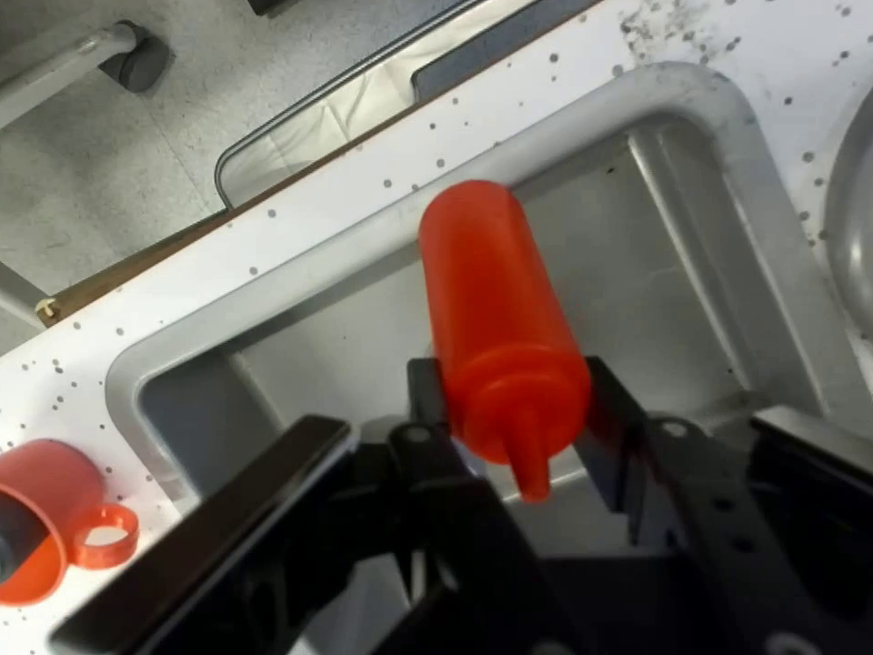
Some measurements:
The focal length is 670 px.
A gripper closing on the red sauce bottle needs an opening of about 32 mm.
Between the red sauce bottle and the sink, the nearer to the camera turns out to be the red sauce bottle.
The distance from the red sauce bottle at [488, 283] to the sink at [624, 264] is 143 mm.
